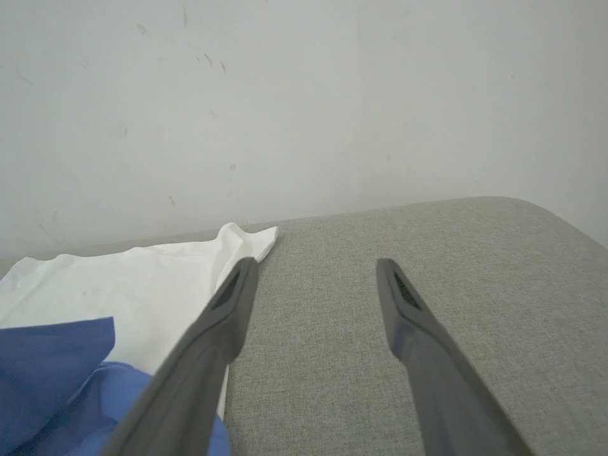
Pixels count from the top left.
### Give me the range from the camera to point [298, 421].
19.4 cm

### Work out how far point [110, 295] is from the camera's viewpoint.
31.9 cm

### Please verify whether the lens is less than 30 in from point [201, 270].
yes

